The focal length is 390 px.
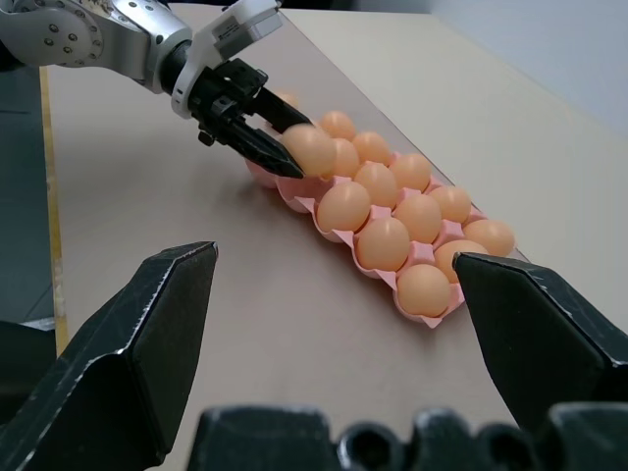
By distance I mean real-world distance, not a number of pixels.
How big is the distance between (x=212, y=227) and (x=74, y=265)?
0.10 meters

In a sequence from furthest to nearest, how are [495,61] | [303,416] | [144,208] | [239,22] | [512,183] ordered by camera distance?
[495,61] > [512,183] > [144,208] > [239,22] > [303,416]

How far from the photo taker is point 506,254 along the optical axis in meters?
0.32

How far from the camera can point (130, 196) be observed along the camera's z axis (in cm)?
32.9

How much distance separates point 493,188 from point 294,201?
24.3 cm

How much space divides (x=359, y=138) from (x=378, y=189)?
0.07 m

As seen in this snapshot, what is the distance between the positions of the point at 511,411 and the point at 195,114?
29.1 cm

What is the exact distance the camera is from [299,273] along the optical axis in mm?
300

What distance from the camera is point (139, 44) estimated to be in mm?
293

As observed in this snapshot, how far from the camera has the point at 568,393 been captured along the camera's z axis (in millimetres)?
64

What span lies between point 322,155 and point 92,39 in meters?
0.19

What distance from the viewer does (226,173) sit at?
0.37 m

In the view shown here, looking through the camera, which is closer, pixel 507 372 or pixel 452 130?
pixel 507 372

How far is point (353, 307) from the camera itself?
0.29 m

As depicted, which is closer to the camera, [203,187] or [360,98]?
[203,187]

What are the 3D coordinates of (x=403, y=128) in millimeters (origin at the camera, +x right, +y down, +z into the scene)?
(120, -135, 492)

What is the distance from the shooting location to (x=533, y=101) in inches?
24.93

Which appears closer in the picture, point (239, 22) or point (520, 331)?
point (520, 331)

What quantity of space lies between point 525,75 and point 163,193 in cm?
66.2

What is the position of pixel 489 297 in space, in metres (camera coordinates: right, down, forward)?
(0.041, 0.015, 0.087)

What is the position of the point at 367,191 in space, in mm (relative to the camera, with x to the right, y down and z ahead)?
(48, -35, 324)

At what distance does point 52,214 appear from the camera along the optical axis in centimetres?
30.4

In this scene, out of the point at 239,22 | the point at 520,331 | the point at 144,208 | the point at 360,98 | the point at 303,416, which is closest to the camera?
the point at 303,416
